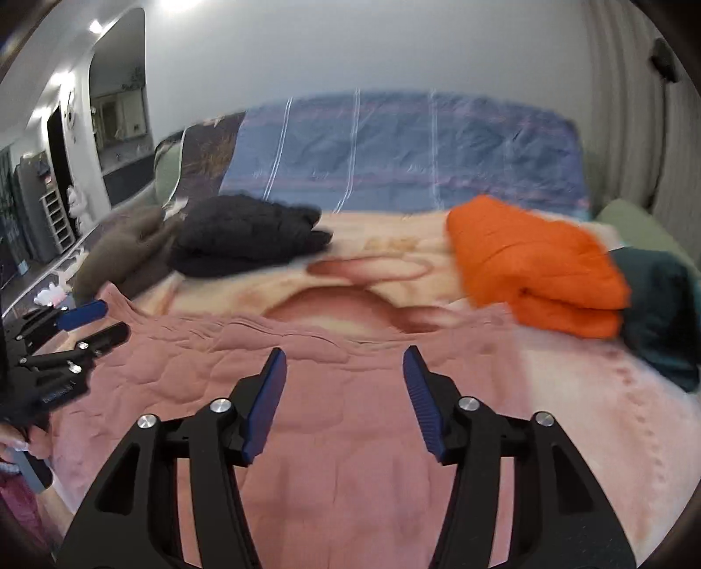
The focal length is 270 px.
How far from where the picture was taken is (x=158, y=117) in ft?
4.019

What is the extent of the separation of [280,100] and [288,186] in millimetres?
467

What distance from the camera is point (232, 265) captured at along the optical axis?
425 mm

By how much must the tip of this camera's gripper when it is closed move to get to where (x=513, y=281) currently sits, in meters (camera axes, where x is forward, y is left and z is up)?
(0.131, -0.181, 0.040)

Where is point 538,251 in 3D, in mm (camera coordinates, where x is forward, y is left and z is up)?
(254, -219, 38)

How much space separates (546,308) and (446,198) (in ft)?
2.374

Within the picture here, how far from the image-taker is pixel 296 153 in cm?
99.4

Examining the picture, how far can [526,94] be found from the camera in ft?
2.655

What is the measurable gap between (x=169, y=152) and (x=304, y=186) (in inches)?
36.89

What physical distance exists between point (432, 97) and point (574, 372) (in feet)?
3.571

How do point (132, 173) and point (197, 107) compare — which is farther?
point (132, 173)

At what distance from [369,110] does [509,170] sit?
60.2 centimetres

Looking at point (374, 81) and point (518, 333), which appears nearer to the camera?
point (518, 333)

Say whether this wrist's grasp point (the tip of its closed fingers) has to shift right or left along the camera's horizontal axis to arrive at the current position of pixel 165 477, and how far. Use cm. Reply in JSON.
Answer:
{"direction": "left", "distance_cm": 5.3}

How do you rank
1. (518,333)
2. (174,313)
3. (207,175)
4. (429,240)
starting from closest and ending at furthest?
(518,333)
(174,313)
(429,240)
(207,175)

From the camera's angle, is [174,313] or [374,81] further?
[374,81]

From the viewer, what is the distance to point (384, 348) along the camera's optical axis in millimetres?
255

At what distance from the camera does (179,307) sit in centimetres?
37.4

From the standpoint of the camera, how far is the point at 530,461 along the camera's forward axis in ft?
0.170

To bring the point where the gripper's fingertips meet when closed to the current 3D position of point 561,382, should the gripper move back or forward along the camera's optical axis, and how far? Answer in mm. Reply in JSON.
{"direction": "forward", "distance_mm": 80}

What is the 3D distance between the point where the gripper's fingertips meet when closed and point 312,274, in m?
0.298

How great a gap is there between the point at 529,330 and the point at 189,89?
1.879m

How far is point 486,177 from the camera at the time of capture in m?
0.861

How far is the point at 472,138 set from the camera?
0.861 meters

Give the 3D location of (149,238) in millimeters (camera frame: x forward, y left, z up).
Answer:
(431, 398, 92)

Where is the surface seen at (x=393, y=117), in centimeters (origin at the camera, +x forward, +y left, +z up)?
(91.5, -18.0, 66.1)

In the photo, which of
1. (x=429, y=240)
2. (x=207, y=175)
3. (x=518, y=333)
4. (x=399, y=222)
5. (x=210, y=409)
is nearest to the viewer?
(x=210, y=409)
